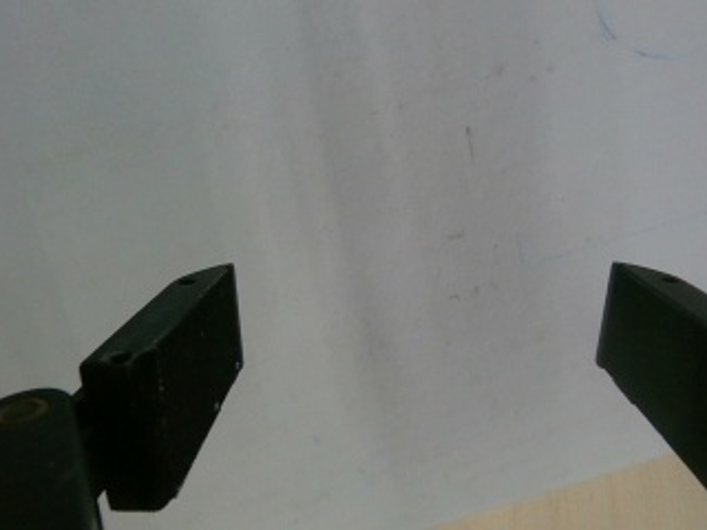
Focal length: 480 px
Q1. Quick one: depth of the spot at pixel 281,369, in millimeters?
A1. 216 millimeters.

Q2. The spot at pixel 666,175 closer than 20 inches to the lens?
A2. Yes.

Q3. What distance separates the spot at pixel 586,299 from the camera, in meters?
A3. 0.219 meters.

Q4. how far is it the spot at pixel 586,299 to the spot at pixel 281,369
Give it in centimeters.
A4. 14.4 centimeters.

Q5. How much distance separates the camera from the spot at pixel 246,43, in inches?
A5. 7.3 inches.

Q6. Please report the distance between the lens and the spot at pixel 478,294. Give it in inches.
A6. 8.5 inches.

